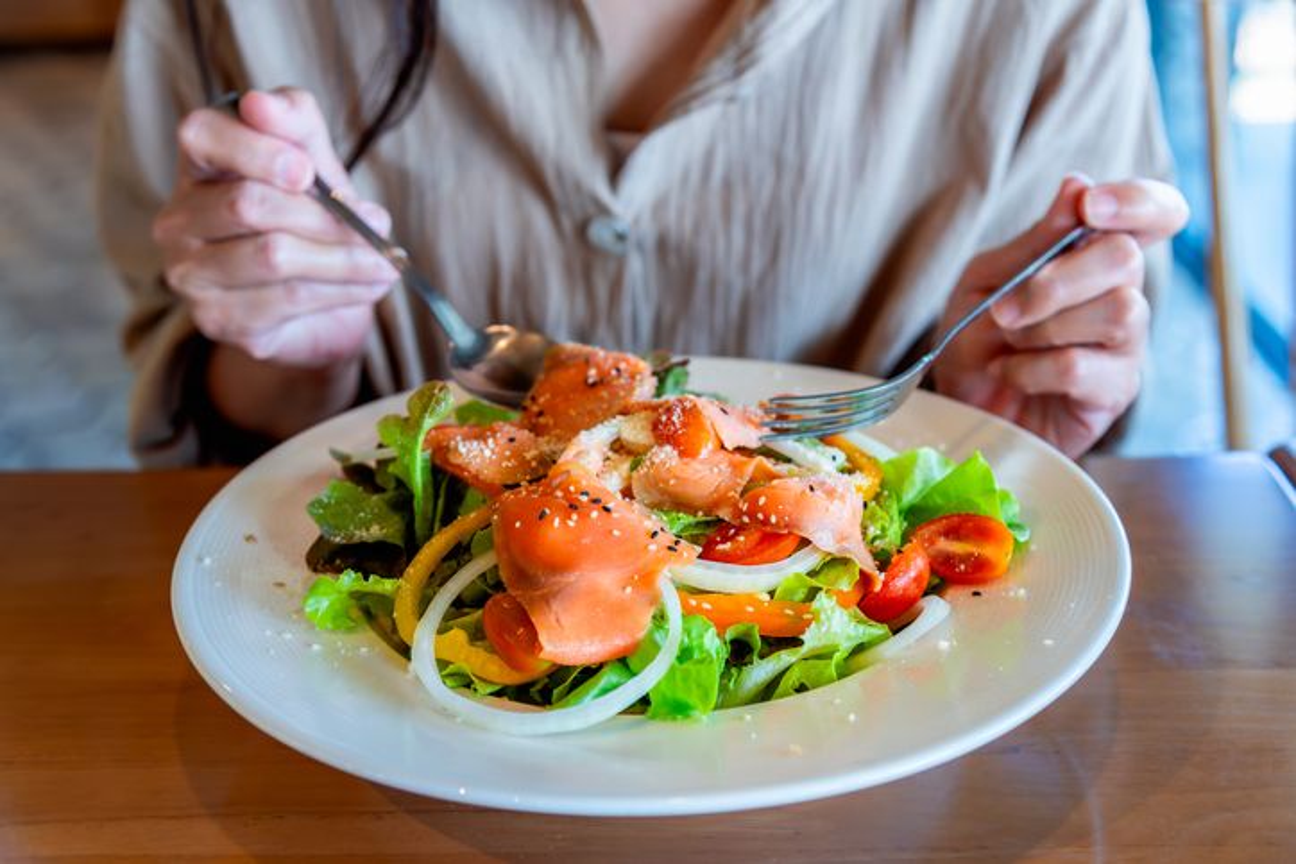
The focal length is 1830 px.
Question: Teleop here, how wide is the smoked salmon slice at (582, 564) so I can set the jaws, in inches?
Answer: 2.2

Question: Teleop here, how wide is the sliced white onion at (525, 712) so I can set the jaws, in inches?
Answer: 2.7

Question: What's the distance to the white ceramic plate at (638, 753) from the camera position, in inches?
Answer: 19.5

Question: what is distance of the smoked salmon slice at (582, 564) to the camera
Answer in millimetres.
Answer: 523

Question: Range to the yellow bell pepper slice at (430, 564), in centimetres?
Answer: 57.0

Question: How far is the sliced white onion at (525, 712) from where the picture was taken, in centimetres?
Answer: 51.3

